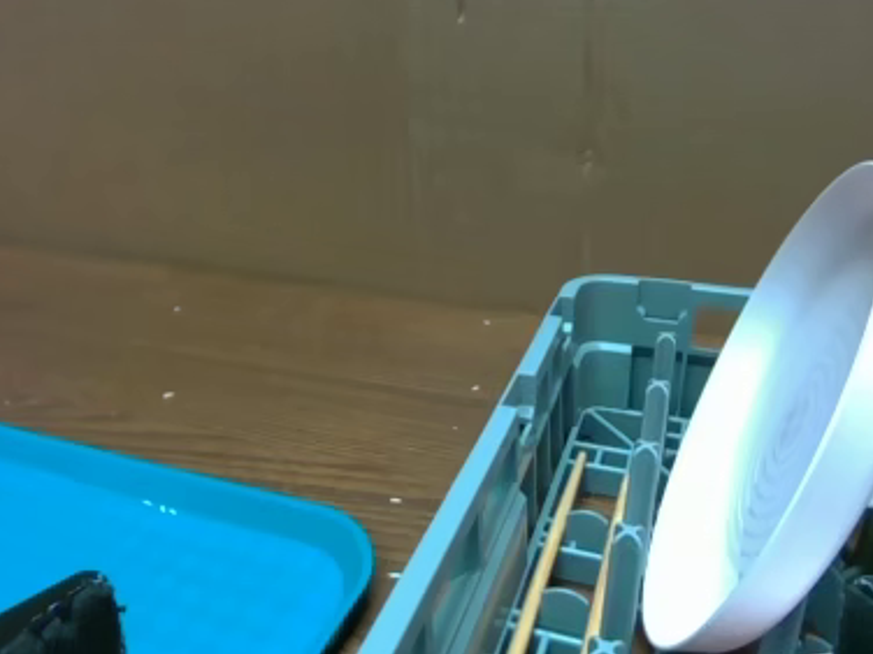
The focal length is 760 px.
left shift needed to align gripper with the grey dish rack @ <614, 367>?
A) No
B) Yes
A
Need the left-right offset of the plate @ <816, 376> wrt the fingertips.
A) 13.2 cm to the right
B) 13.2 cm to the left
A
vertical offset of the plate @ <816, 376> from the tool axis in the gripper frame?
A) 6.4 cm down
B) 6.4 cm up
A
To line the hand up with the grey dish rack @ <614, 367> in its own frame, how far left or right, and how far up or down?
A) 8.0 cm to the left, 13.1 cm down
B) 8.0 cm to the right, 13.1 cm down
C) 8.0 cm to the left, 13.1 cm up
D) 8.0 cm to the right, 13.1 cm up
B
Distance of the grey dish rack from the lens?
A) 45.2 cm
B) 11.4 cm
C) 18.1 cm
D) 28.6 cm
A
